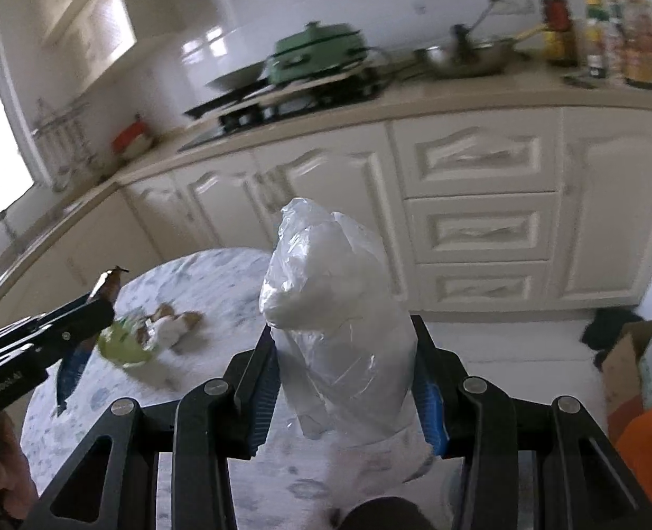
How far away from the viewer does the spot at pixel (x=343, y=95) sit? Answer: 863 mm
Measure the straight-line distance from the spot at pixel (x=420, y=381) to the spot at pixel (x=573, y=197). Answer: 814 mm
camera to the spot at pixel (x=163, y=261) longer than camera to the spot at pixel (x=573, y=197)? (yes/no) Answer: yes
